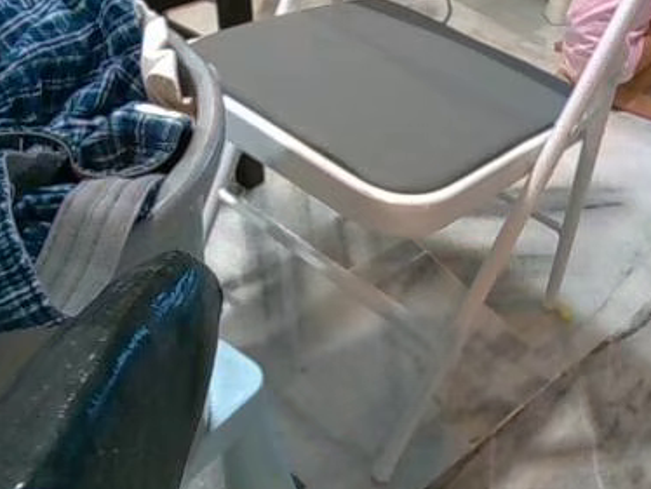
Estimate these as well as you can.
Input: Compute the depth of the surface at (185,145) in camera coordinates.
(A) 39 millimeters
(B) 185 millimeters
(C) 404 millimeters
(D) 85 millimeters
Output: C
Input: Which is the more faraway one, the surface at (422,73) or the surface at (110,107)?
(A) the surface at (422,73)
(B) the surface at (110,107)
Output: A
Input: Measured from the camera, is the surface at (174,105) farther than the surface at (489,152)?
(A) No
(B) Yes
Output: A
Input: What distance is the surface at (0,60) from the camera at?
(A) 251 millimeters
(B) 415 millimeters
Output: B
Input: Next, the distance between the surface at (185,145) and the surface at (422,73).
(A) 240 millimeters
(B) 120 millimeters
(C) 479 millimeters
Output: C
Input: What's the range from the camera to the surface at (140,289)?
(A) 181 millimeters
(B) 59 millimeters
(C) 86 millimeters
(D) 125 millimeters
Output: C
